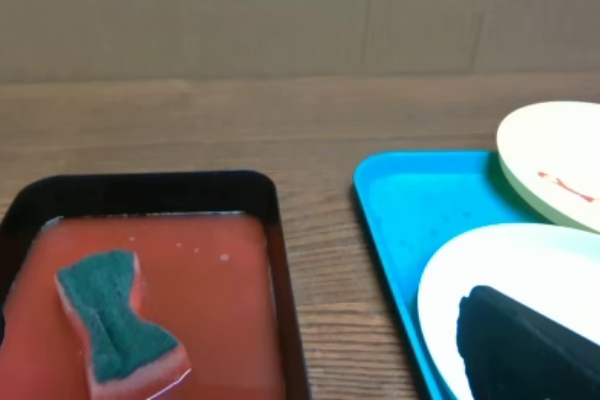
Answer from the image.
In this image, how far are the gripper's fingertips from the small wet reddish sponge? Give it in millimetres. Number only.
163
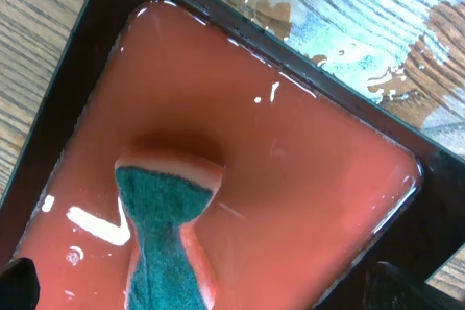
In this image, how far are the gripper's fingertips from the tray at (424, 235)? Give it in millimetres. Number only.
146
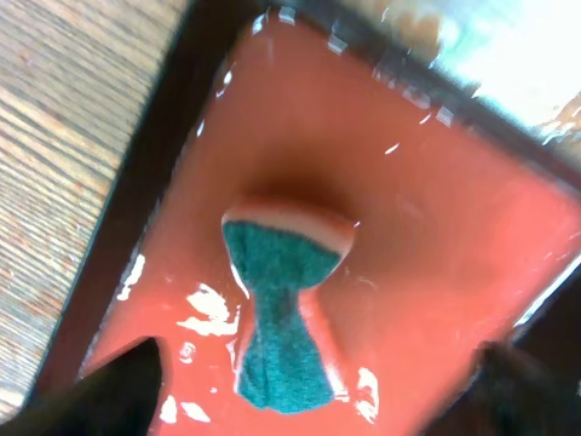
In this image, how far are the gripper's fingertips from the sponge? Give it in millimetres. Number only.
62
